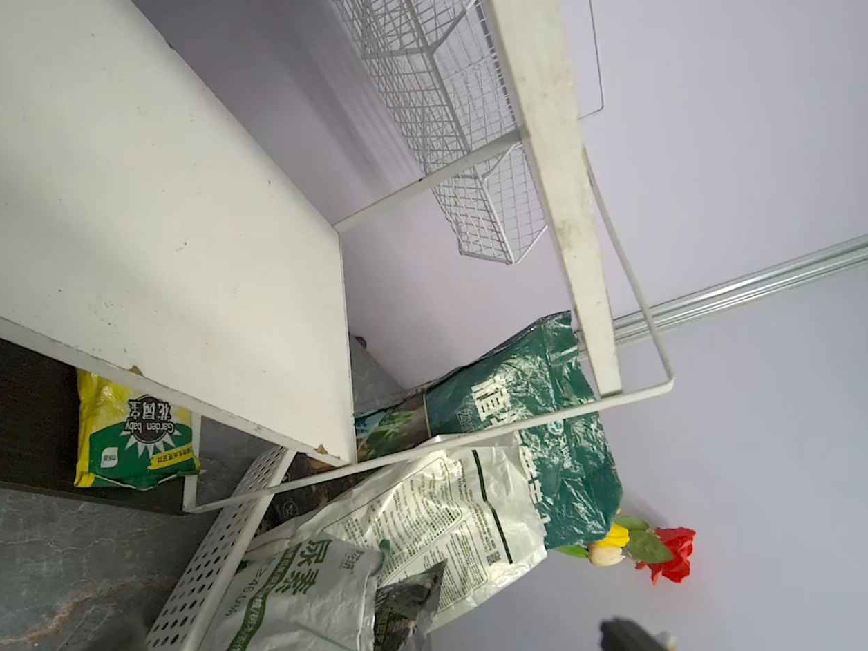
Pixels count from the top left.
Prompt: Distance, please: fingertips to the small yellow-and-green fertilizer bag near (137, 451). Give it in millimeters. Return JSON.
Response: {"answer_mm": 300}

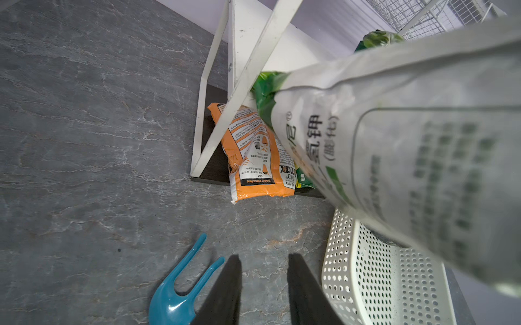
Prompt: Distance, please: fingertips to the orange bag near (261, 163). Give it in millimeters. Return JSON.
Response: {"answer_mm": 179}

